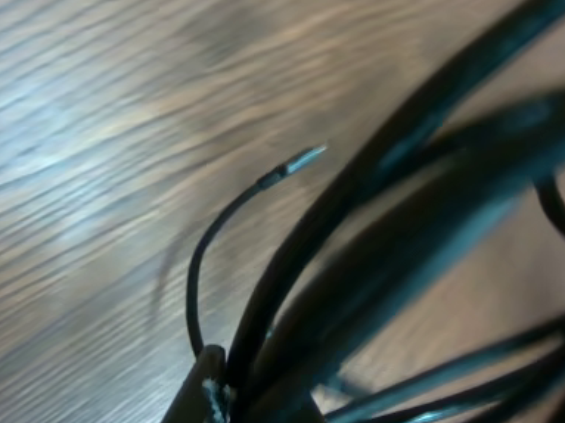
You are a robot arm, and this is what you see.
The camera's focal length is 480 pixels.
Can you tell how much farther the camera is from pixel (546, 251) than from pixel (304, 0)?
Answer:
Looks like 110 mm.
What's the depth of pixel (109, 229) in this frame?
Answer:
Looks like 240 mm.
What depth does the camera see pixel (50, 126) at?
Answer:
Maybe 228 mm.
Estimate the distance that separates pixel (143, 291) and pixel (50, 126).
Answer:
My estimate is 95 mm.
Depth estimate for pixel (235, 258), please.
Answer:
It's 274 mm away.
Straight-line distance, pixel (304, 0) to pixel (43, 274)?
Answer:
Just about 225 mm.
does the camera sit more than 100 mm from pixel (43, 274)
Answer:
yes
